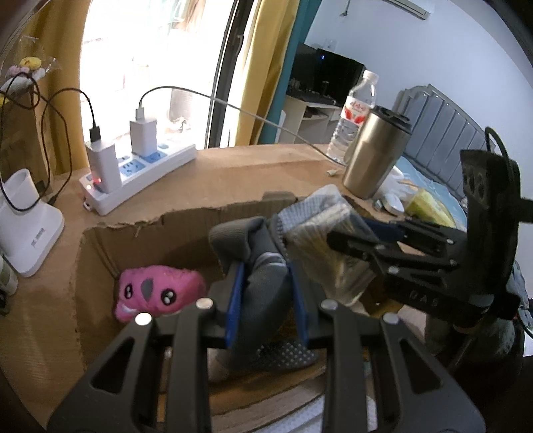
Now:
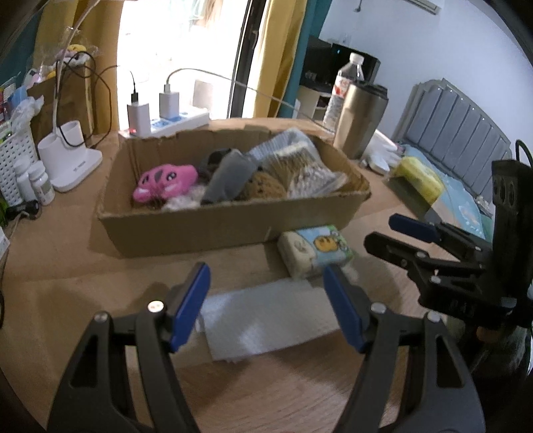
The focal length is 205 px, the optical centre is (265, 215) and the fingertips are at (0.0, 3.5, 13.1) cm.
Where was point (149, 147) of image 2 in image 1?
[122, 237]
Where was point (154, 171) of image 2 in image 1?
[139, 277]
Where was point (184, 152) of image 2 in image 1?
[175, 240]
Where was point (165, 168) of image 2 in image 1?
[155, 276]
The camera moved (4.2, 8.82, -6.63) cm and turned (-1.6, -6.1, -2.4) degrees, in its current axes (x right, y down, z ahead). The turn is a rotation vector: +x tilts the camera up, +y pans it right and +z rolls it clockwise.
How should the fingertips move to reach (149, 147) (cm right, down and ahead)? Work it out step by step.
In image 1: (122, 237)
Lens distortion: too large to triangulate
Estimated depth ~ 20.3 cm
Right of the camera ~ -13.6 cm
Down from the camera ~ -8.0 cm
From the fingertips = (right, down, depth) - fingertips = (-13.6, -8.0, 20.3) - (0.0, 3.5, 13.1) = (-13.6, -11.5, 7.2) cm
Between the fingers? no
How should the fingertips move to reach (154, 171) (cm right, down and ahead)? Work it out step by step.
In image 1: (139, 277)
Lens distortion: too large to triangulate
Estimated depth ~ 19.8 cm
Right of the camera ~ -12.2 cm
Down from the camera ~ -4.9 cm
From the fingertips = (right, down, depth) - fingertips = (-12.2, -4.9, 19.8) - (0.0, 3.5, 13.1) = (-12.2, -8.4, 6.7) cm
Between the fingers? no
